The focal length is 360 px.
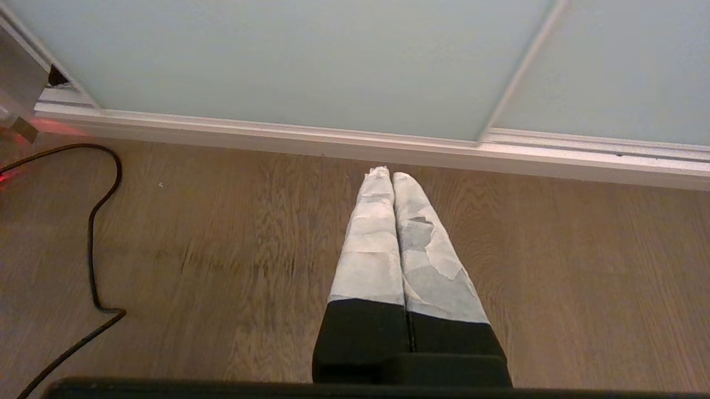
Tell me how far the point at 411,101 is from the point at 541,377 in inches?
21.94

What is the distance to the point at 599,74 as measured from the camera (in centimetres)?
58.1

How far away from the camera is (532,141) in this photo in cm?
74.8

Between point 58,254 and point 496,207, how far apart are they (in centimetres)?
90.8

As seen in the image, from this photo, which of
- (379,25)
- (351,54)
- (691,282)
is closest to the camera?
(379,25)

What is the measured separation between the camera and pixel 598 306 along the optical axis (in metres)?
0.704

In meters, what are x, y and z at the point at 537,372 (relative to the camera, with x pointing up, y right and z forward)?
(-0.310, 0.327, 0.648)

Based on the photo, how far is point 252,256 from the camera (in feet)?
2.350

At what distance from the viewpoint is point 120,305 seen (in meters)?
0.668

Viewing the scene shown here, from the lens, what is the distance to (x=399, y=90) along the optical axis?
0.645 metres

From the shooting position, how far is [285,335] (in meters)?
0.656

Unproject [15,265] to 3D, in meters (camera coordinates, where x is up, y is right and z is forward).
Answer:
(-0.124, -0.669, 0.692)

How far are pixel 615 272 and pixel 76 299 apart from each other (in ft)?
3.496

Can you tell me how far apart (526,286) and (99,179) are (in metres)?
0.930

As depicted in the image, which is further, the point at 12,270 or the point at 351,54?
the point at 12,270

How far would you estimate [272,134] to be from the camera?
30.41 inches

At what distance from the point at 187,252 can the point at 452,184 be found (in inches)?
22.78

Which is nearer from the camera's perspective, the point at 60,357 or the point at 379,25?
the point at 379,25

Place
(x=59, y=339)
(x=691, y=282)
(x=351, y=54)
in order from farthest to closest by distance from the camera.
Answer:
(x=691, y=282)
(x=59, y=339)
(x=351, y=54)

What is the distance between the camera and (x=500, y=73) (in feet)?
1.943

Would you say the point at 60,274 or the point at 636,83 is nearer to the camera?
the point at 636,83

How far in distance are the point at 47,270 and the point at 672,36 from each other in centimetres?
113.4

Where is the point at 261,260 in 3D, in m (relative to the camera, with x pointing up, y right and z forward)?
(-0.117, -0.193, 0.714)
